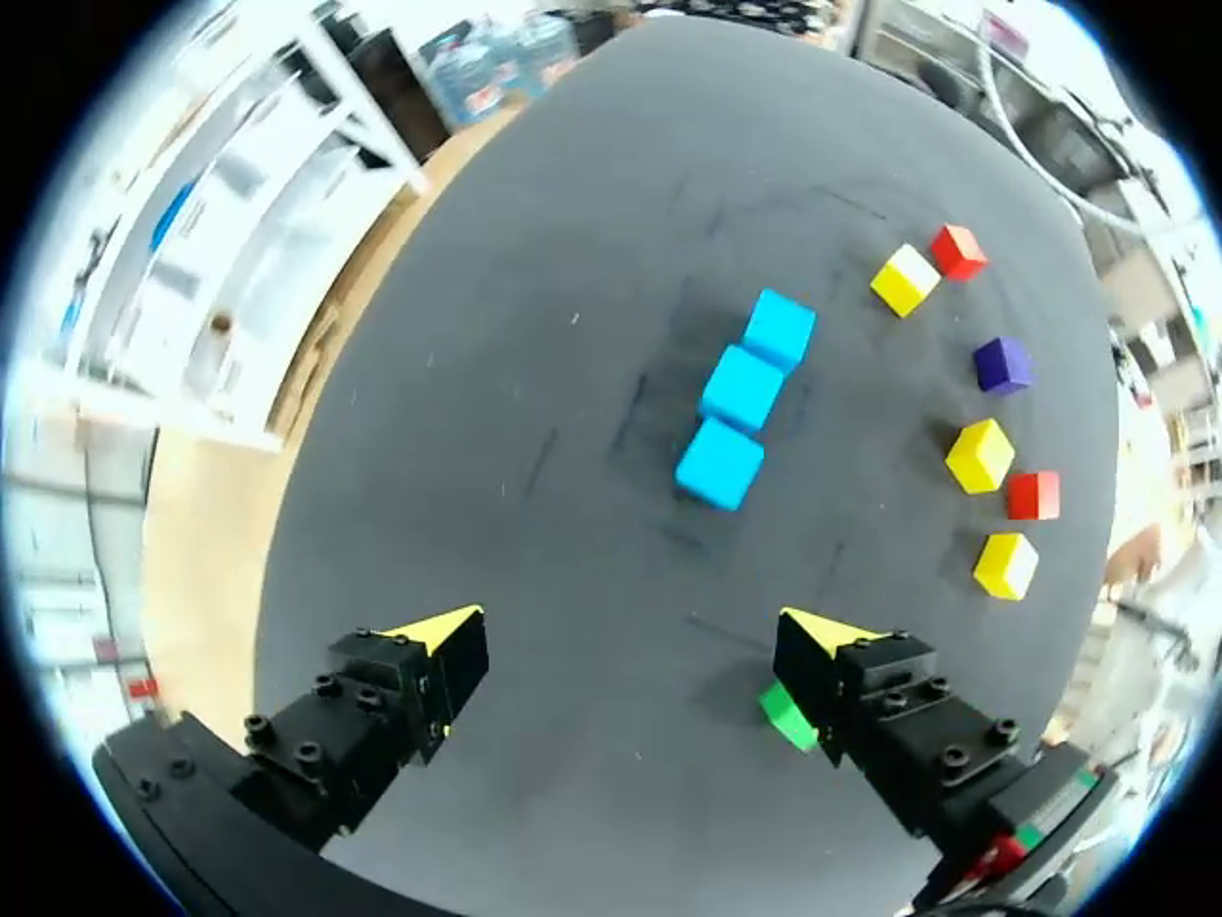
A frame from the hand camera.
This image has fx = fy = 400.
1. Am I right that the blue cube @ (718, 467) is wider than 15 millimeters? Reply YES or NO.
YES
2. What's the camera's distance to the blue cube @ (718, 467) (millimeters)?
170 millimeters
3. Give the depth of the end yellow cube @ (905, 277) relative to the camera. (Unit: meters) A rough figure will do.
0.17 meters
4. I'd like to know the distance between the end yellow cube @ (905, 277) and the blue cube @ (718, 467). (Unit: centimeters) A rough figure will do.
16 centimeters
